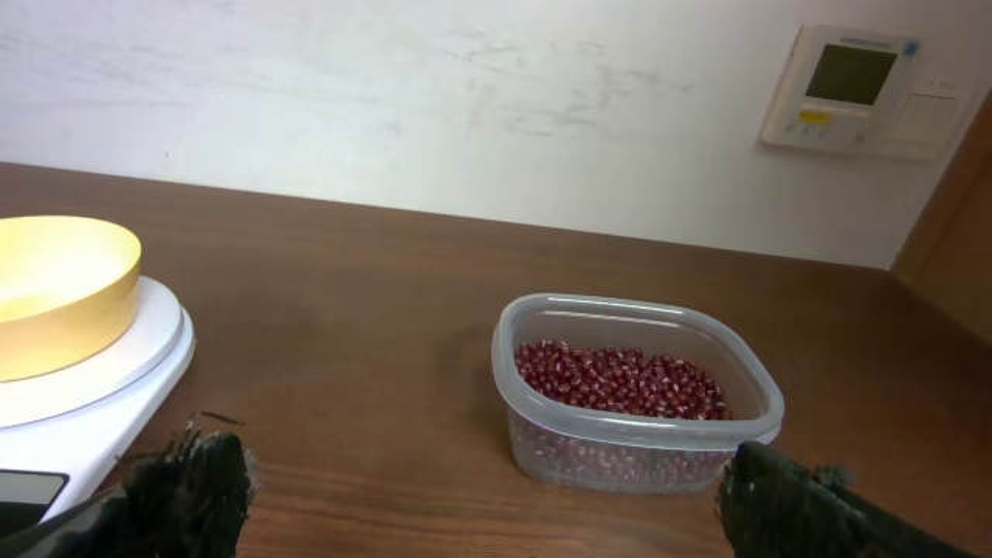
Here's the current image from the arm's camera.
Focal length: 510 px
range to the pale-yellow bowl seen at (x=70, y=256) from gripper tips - 36cm
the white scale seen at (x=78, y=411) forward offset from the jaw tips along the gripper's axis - 14cm
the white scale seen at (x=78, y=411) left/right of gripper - left
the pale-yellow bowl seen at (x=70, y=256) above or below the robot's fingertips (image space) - above
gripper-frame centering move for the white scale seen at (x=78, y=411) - left by 22cm, then down by 10cm
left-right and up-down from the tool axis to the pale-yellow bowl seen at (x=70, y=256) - left by 27cm, then down by 5cm
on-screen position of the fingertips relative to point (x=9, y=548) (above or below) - above
